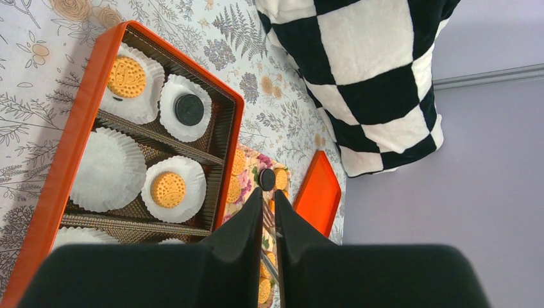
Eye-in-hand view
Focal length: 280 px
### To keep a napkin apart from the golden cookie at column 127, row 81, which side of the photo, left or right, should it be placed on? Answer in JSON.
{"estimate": "right"}

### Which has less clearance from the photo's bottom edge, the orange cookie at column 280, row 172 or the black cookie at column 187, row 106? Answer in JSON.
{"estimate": "the orange cookie"}

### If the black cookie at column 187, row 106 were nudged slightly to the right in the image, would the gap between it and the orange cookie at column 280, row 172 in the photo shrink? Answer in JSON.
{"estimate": "yes"}

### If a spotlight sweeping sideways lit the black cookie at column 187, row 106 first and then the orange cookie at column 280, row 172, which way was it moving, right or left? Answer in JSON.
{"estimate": "right"}

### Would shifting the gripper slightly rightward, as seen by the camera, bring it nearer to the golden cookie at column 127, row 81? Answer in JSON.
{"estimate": "no"}

